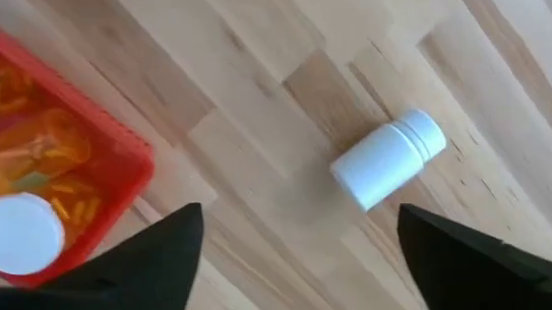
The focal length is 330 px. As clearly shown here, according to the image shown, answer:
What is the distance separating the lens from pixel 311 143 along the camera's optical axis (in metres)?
0.24

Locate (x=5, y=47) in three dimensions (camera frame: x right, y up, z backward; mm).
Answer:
(-147, 59, -177)

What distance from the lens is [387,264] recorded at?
10.47 inches

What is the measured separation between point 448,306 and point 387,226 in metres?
0.18

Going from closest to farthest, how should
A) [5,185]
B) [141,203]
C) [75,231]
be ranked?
[5,185] → [75,231] → [141,203]

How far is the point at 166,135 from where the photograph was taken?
237 mm

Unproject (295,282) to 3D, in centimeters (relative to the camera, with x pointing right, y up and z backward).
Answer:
(1.6, -10.2, -26.4)

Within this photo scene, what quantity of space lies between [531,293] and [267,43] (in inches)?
8.10

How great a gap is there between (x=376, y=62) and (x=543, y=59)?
4.89 inches

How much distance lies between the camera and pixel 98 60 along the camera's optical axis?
22.6 centimetres

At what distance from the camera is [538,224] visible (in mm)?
266

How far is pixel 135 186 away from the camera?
0.21 metres

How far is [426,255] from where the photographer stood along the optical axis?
9.0cm

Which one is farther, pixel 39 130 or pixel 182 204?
pixel 182 204

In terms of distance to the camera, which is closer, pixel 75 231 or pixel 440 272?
pixel 440 272

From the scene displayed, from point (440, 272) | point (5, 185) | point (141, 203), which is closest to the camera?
point (440, 272)

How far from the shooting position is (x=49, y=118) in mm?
204

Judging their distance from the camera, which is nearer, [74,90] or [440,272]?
[440,272]

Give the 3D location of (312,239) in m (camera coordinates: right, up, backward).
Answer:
(0.029, -0.066, -0.258)

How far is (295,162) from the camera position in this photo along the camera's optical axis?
246mm

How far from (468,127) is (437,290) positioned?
0.20m

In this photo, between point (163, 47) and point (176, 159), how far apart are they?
7.9cm

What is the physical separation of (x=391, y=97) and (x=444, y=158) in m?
0.06
